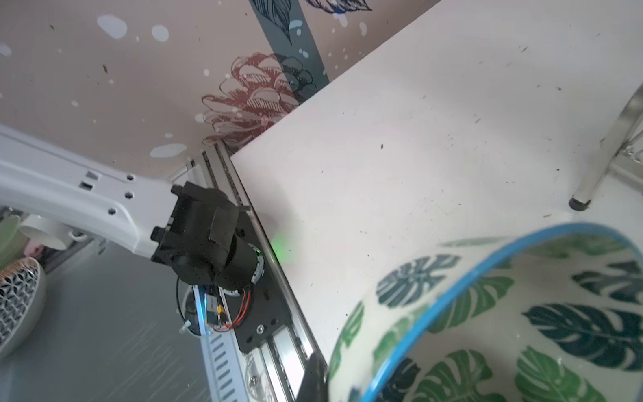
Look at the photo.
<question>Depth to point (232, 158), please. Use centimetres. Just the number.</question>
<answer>55</answer>
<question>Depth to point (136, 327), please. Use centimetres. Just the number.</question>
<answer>42</answer>
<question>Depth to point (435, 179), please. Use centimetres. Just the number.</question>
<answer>36</answer>
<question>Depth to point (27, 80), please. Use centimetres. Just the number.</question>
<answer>42</answer>
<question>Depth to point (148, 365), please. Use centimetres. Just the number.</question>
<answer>38</answer>
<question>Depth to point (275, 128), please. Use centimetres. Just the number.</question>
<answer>55</answer>
